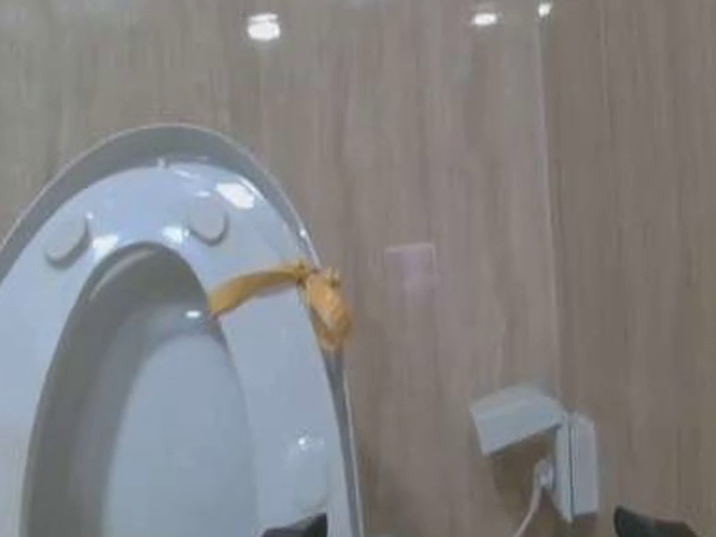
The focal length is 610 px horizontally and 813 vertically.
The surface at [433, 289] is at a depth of 863 millimetres.
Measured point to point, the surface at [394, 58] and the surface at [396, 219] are 177 millimetres apart.
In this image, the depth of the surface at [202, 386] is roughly 629 millimetres.
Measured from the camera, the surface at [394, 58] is 904 millimetres away.
